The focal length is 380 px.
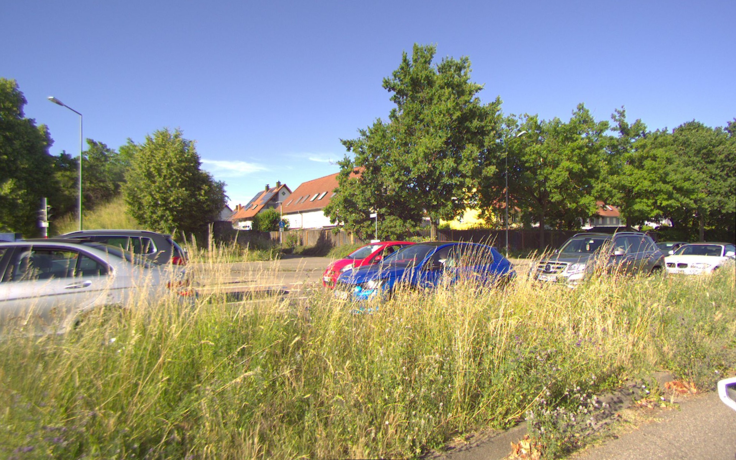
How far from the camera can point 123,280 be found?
4662mm

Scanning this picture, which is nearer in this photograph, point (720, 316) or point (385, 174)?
point (720, 316)

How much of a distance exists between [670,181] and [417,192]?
2528cm

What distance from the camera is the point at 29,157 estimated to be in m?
27.8

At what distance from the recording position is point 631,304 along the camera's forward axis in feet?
17.1

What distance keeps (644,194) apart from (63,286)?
48.1m

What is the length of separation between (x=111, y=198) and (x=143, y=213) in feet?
35.5

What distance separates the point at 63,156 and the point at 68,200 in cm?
1515

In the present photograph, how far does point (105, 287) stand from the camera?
4.55 m

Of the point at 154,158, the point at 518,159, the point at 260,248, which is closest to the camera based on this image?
the point at 154,158

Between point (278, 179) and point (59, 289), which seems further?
point (278, 179)

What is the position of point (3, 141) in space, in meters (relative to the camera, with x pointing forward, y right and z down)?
(26.42, -25.71, -6.16)

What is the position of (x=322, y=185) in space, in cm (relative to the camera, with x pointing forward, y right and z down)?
(5603, -723, -673)

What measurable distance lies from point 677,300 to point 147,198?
22603 millimetres

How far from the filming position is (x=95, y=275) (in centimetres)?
453

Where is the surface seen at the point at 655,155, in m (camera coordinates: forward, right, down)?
(31.57, 23.79, -6.26)

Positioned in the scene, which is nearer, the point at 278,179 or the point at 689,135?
the point at 689,135

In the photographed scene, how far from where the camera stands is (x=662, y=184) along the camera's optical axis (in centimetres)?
3162

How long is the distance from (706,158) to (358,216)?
4226 centimetres

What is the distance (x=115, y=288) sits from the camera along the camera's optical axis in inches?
181

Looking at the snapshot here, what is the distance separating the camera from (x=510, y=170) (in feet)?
96.0

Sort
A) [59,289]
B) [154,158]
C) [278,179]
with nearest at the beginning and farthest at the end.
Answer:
[59,289]
[154,158]
[278,179]

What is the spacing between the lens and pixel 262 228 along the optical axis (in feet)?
152
